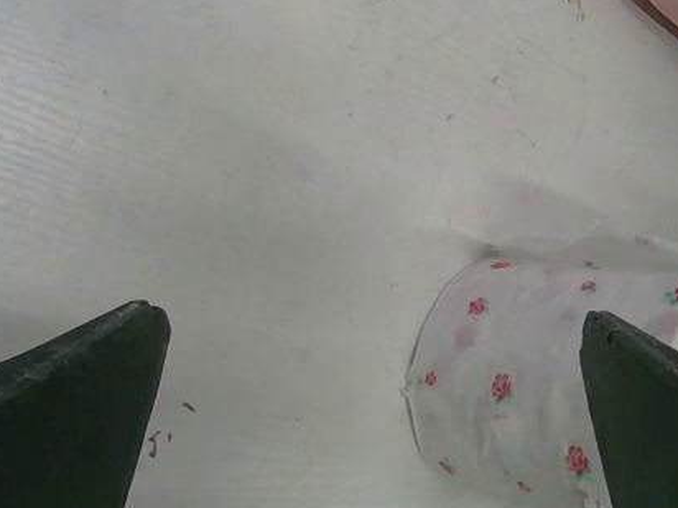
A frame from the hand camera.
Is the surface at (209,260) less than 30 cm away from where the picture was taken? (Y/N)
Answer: Y
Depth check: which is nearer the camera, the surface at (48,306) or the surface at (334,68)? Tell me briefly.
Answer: the surface at (48,306)
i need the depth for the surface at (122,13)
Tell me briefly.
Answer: Looks like 23.3 cm.
